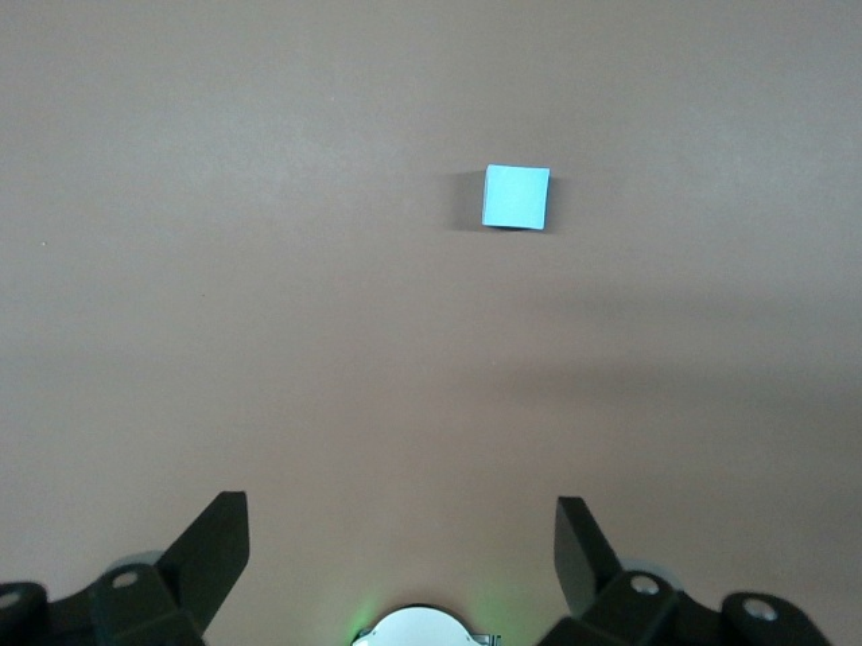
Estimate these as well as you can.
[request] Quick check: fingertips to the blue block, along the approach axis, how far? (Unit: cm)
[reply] 37.8 centimetres
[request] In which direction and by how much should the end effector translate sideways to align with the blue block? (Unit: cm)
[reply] right by 9.1 centimetres
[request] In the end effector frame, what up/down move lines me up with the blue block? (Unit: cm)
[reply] up by 17.1 centimetres
